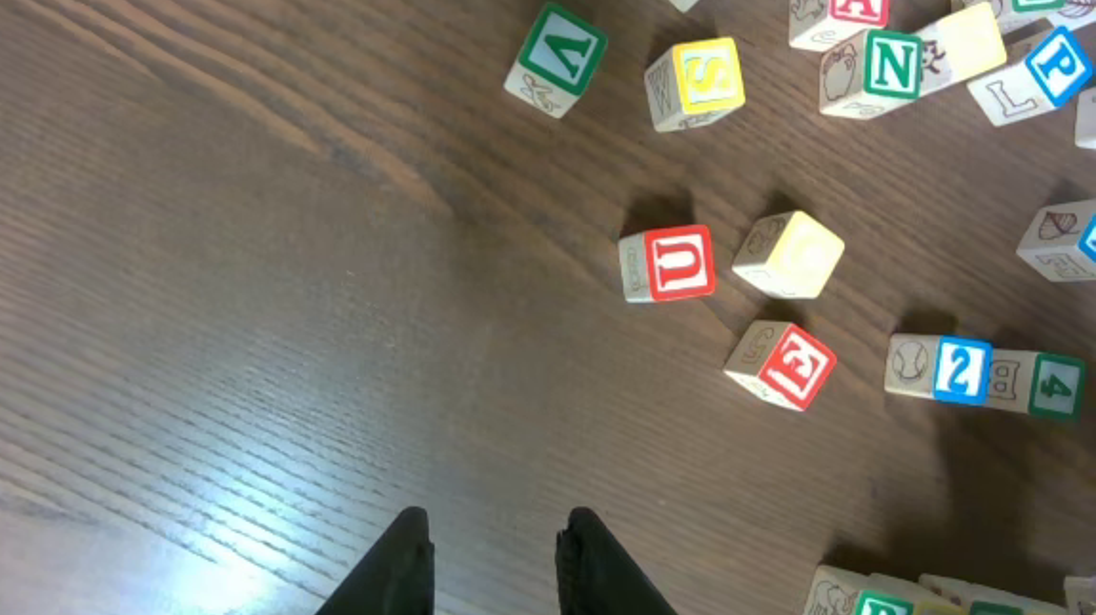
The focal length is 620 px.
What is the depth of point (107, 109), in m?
0.255
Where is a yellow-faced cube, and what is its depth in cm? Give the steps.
Location: (788, 256)
Edges: (751, 232), (827, 279)
Apparent span = √((827 − 751)² + (279 − 232)²) = 89 px
Actual span ≈ 4.0 cm
Depth = focal length × actual span ÷ apparent span = 620 × 4.0 ÷ 89 = 27.9 cm
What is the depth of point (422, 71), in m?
0.275
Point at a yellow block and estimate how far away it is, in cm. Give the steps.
Location: (708, 58)
Edges: (704, 42), (714, 110)
Apparent span = √((714 − 704)² + (110 − 42)²) = 69 px
Actual span ≈ 2.9 cm
Depth = focal length × actual span ÷ apparent span = 620 × 2.9 ÷ 69 = 26.1 cm
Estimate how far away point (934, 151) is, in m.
0.317
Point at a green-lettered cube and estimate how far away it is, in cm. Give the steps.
Location: (555, 65)
Edges: (533, 106), (580, 19)
Apparent span = √((580 − 533)² + (106 − 19)²) = 99 px
Actual span ≈ 4.0 cm
Depth = focal length × actual span ÷ apparent span = 620 × 4.0 ÷ 99 = 25.1 cm
